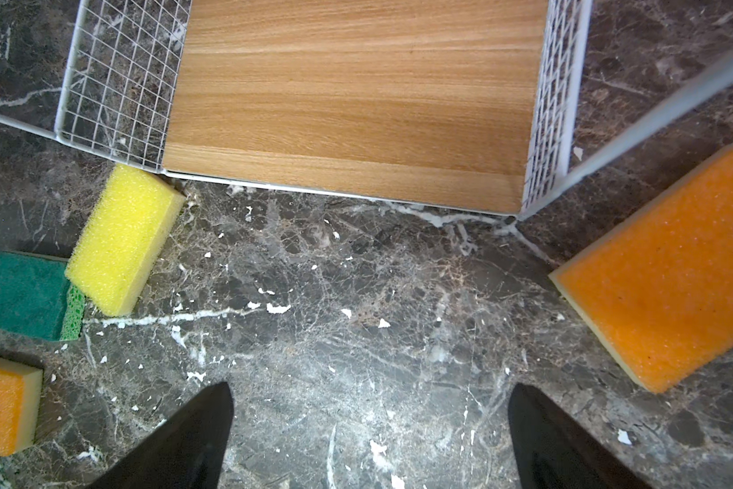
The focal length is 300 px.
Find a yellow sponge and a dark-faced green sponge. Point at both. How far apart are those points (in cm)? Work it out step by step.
Yellow sponge: pixel (132, 217), depth ≈ 26.2 cm
Dark-faced green sponge: pixel (31, 301), depth ≈ 28.8 cm
Gap in the image plane ≈ 14.0 cm
Depth gap = 28.8 - 26.2 = 2.6 cm
Straight-line distance = √(gap in the image plane² + depth gap²) = √(14.0² + 2.6²) = 14.2 cm
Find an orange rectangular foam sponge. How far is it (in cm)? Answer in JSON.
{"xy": [686, 280], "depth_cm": 15.4}
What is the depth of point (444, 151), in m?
0.199
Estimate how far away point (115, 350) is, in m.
0.279
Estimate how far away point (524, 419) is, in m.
0.085
